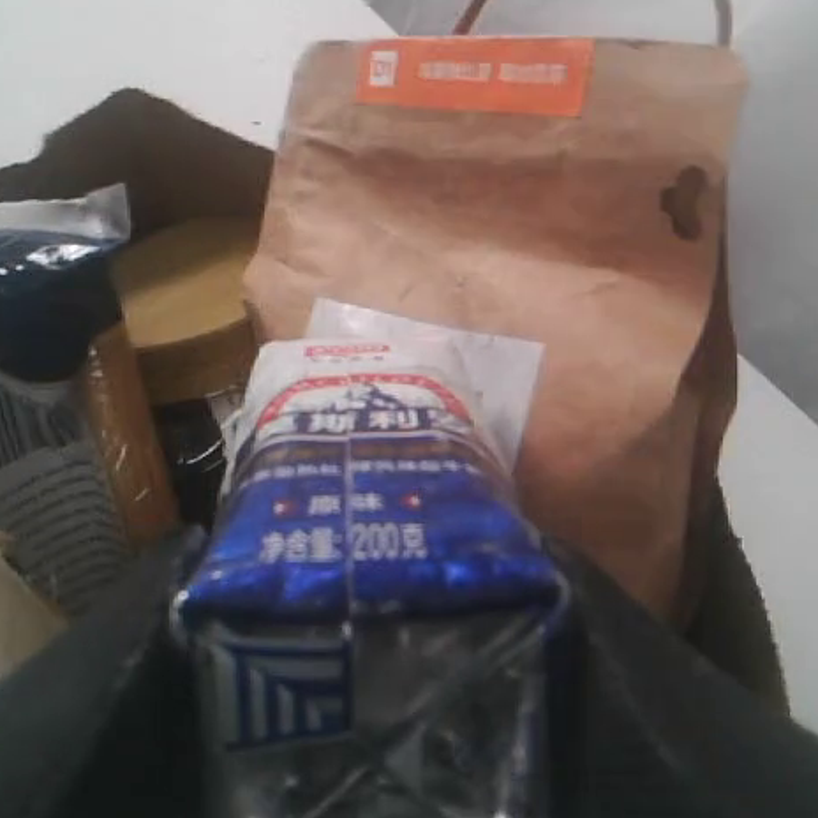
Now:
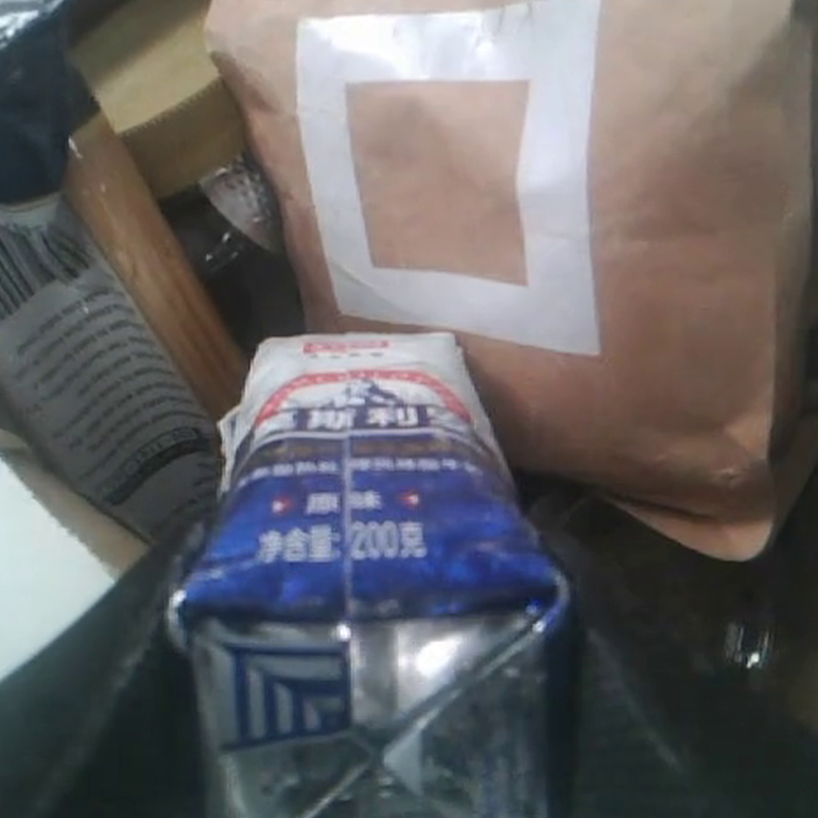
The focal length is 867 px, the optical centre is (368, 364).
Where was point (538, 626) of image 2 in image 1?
moved
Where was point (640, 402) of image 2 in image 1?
hidden
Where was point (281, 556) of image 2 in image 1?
moved
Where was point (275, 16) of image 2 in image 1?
[300, 288]
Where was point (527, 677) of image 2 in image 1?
moved
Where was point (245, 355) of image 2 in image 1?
hidden
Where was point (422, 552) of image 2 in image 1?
moved
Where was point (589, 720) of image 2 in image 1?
on the gripper
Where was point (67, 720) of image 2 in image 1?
on the gripper
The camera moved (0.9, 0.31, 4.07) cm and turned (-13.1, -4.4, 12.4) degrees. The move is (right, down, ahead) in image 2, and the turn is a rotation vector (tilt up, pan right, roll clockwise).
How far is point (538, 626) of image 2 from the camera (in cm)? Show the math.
Match in image 1: it moved, so can't triangulate
Estimated depth ~ 8.9 cm
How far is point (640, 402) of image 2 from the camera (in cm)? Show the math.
Match in image 1: hidden, so can't triangulate
Estimated depth ~ 17.3 cm
